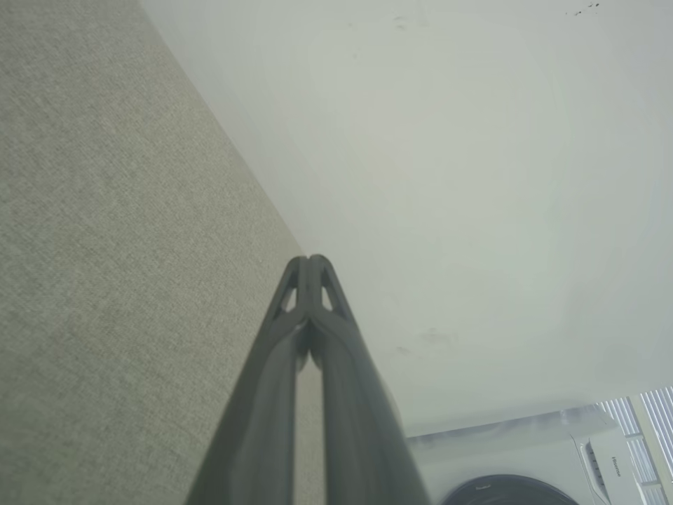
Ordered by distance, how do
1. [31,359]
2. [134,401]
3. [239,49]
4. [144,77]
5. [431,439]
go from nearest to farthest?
[31,359]
[134,401]
[144,77]
[239,49]
[431,439]

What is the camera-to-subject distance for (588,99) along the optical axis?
0.547 m

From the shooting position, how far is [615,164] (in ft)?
1.998

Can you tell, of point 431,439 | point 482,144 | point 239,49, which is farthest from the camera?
point 431,439

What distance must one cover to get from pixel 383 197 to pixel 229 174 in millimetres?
382

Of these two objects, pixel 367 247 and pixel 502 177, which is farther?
pixel 367 247

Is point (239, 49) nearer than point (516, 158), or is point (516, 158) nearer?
point (239, 49)

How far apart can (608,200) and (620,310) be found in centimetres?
32.0

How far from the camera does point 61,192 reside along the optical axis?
0.162 meters

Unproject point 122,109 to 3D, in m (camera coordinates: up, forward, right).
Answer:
(0.098, 0.221, -0.145)

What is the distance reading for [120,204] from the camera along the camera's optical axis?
0.637 feet

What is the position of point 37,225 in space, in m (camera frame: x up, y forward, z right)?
(0.012, 0.147, -0.136)

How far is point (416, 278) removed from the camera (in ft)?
2.555

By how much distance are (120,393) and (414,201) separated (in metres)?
0.587

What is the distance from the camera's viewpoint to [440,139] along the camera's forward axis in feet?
1.940

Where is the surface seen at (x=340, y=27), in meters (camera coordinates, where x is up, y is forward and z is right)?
(0.333, 0.494, 0.006)

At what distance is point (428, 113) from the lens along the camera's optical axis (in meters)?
0.566

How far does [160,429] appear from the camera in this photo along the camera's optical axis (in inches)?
6.88

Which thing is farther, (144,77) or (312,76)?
(312,76)

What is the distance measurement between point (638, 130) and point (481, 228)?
298 mm

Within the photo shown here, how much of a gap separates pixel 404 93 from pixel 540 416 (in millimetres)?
1102

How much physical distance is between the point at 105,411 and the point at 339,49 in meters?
0.536

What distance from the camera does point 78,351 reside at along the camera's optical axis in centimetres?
14.9
